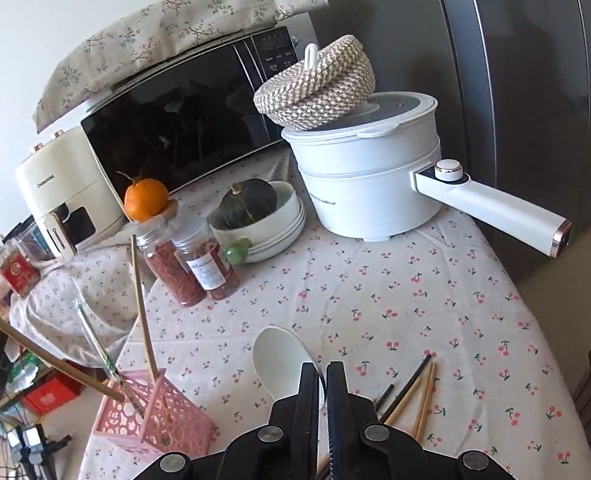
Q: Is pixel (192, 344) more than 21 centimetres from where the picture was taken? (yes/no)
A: yes
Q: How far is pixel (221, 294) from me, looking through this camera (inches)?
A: around 18.4 inches
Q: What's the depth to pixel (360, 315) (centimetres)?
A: around 35.9 centimetres
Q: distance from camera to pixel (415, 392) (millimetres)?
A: around 255 millimetres
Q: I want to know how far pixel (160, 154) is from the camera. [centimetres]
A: around 57.9 centimetres
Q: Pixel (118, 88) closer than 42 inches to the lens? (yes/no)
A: yes
